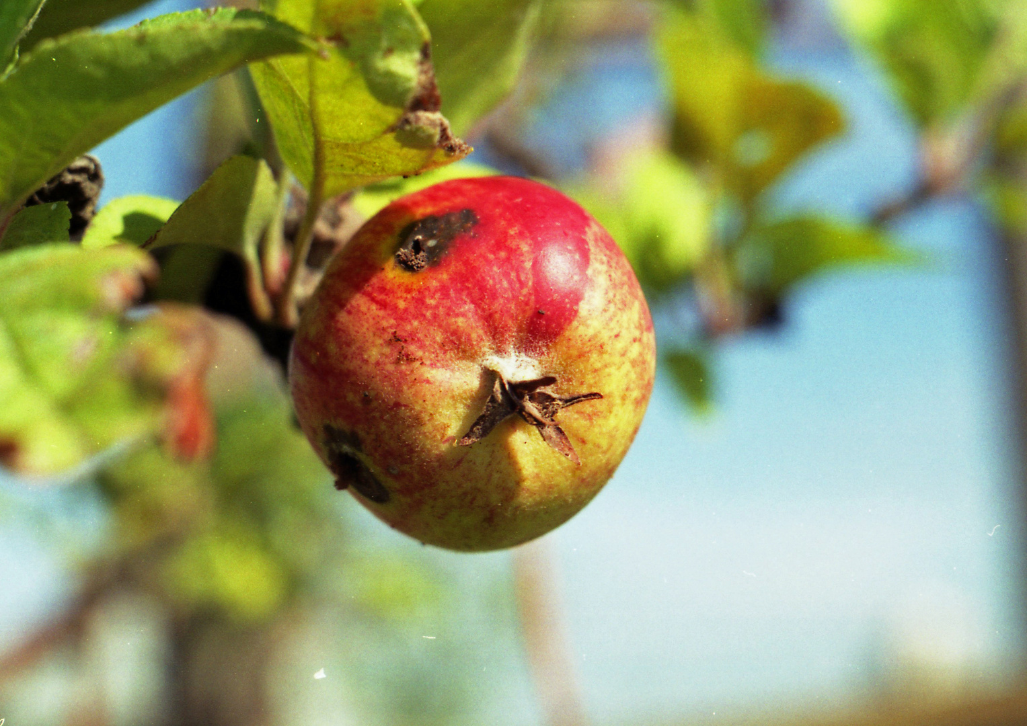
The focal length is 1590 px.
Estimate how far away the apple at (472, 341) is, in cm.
21.8
